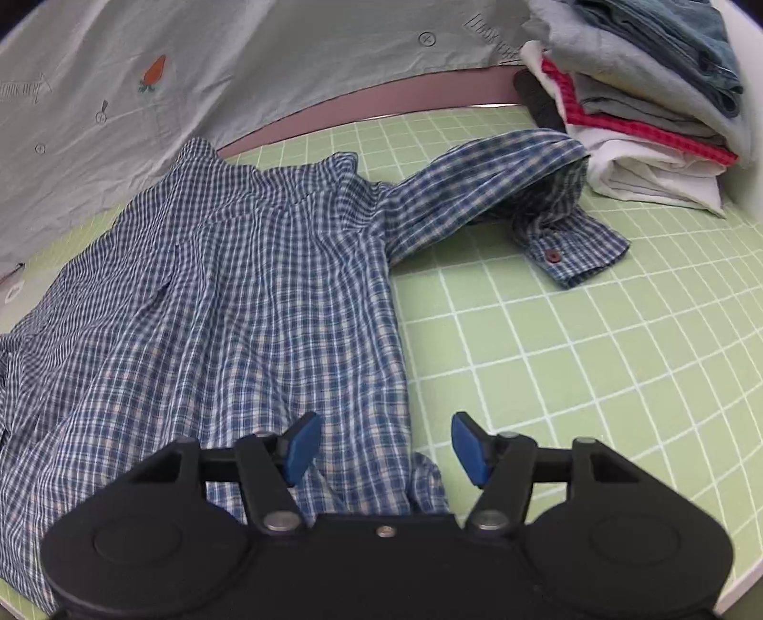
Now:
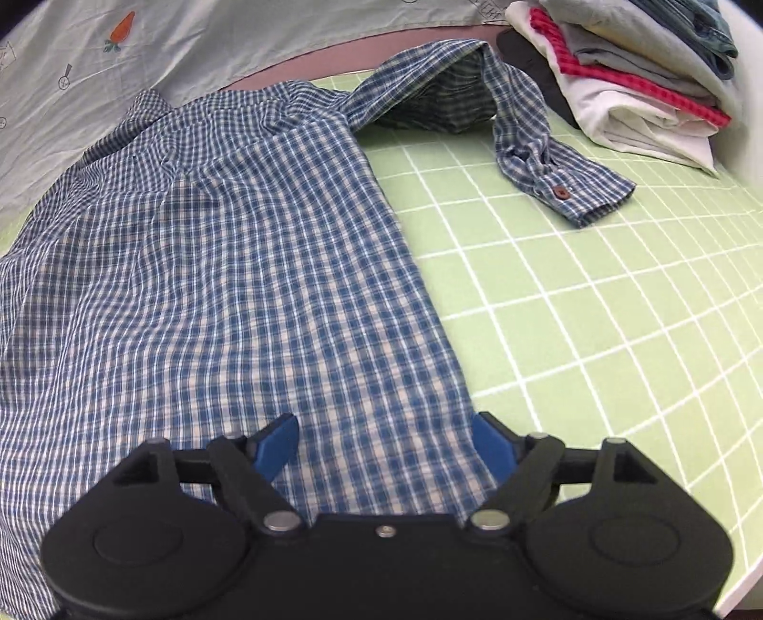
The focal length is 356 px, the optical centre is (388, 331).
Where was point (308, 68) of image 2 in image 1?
[332, 114]
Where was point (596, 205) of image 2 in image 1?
[584, 269]
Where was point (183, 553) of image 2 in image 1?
on the gripper
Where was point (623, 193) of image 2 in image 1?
[617, 253]
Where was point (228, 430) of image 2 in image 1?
hidden
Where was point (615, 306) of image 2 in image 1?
[590, 365]
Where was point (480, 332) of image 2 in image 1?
[463, 389]
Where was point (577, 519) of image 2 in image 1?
on the gripper
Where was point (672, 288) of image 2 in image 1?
[652, 344]
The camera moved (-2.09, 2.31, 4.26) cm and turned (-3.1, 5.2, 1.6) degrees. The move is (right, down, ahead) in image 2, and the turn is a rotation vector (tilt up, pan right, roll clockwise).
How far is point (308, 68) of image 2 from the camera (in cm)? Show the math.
In image 1: (332, 114)
Lens distortion: too large to triangulate
Depth ≈ 41.3 cm
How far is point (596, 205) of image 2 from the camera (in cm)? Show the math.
In image 1: (584, 269)
Lens distortion: too large to triangulate
Depth ≈ 21.7 cm
